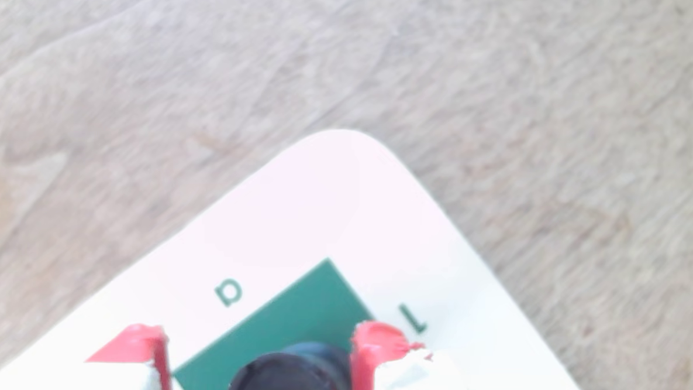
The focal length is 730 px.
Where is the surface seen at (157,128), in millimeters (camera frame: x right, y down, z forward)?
(-40, -14, 149)

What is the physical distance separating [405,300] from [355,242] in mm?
15

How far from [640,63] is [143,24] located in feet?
0.366

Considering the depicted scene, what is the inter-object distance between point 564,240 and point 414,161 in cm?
3.4

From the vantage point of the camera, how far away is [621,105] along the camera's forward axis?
139mm

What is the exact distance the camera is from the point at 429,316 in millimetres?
132

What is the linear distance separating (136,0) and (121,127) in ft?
0.106

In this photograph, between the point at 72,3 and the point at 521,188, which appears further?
the point at 72,3

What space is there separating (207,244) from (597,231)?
0.077 m

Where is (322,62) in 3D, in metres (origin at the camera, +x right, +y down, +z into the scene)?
(-0.005, -0.028, 0.149)

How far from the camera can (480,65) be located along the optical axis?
0.145 metres

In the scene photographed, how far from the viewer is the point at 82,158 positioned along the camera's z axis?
14.9cm

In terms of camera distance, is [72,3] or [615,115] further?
[72,3]

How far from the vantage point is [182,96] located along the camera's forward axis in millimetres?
150

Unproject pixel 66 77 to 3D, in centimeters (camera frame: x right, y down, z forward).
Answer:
(-6.4, -2.7, 15.5)

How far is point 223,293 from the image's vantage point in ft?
0.451

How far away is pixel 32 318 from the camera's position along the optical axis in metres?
0.141

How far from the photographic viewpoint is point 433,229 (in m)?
0.136

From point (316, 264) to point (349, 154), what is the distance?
0.022 meters

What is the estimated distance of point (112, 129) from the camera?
0.150 meters
